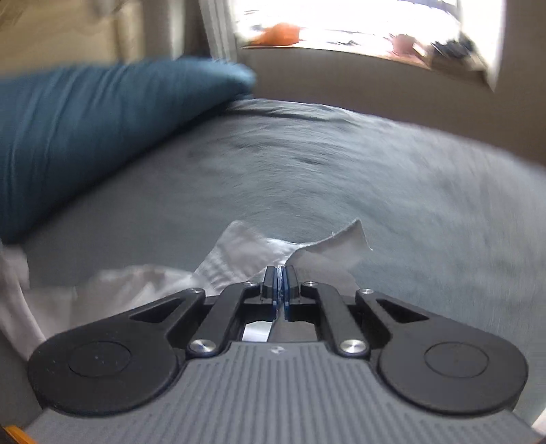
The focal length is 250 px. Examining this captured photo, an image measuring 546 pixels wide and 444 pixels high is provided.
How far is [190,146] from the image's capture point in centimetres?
54.7

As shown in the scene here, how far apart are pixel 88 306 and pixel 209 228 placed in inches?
7.92

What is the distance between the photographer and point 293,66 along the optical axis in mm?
1234

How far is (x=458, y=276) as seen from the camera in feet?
0.843

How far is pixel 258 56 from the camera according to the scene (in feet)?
4.168

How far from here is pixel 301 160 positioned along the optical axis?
477mm

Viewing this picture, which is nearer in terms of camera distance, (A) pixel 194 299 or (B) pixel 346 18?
(A) pixel 194 299

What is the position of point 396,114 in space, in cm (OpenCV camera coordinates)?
(61.2, -51.7, 115.4)

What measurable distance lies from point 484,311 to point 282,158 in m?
0.427

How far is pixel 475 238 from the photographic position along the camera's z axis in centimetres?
30.1

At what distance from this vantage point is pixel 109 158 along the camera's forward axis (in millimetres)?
436

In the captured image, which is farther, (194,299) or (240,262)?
(240,262)

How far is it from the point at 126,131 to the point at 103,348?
0.534m

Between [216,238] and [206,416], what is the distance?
1.004 ft

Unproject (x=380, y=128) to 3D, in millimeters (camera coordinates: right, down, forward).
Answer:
(264, -223, 598)

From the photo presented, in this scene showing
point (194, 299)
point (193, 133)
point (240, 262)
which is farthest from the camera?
point (193, 133)

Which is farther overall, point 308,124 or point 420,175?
point 308,124

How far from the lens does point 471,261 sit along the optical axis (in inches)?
10.66

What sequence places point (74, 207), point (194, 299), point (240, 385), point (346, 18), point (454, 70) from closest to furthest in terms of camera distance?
1. point (240, 385)
2. point (194, 299)
3. point (74, 207)
4. point (454, 70)
5. point (346, 18)

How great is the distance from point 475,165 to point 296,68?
3.597 feet

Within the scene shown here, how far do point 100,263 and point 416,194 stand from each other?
0.507 m

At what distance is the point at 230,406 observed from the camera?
0.039 metres

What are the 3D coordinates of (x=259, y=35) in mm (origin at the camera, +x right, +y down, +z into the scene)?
(-119, -1108, 1297)
